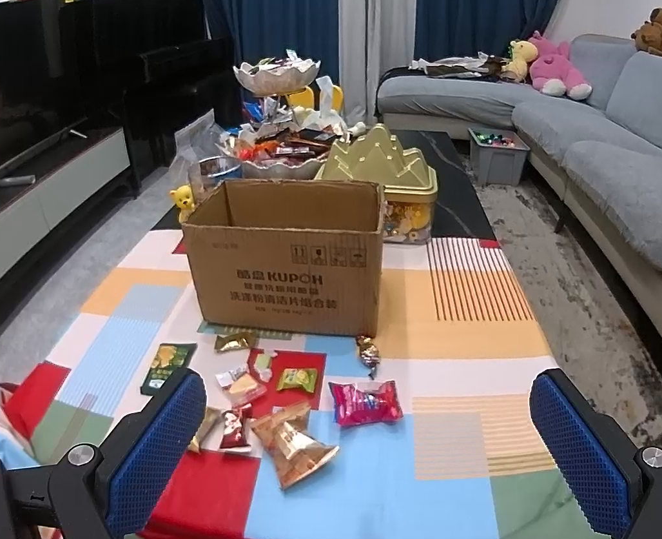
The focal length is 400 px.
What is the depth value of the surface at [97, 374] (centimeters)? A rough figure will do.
44cm.
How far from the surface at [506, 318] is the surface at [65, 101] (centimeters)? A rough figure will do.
206cm.
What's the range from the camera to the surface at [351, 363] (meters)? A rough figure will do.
0.46m.
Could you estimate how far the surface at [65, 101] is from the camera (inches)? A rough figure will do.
60in.
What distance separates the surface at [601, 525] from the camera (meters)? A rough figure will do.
0.06m.
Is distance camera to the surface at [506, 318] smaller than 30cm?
No.
